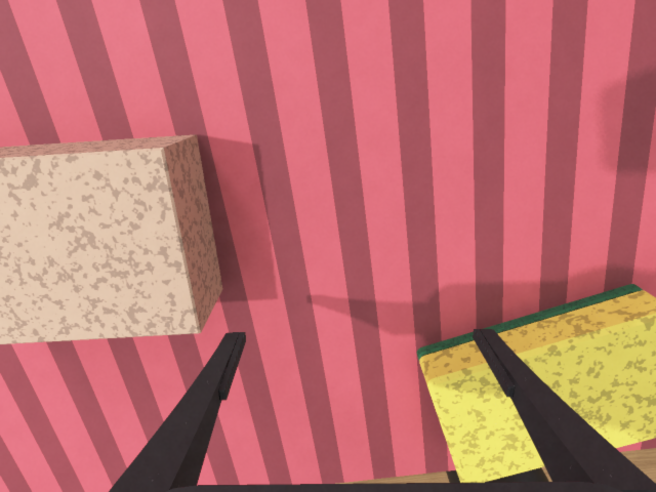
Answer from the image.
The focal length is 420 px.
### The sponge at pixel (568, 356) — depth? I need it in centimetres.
18.5 centimetres

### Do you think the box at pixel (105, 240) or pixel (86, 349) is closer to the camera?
the box at pixel (105, 240)

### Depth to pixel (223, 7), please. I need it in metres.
0.159 metres

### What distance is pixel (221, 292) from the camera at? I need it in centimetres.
20.3 centimetres

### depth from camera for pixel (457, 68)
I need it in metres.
0.167 metres

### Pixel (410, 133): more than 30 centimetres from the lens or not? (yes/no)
no

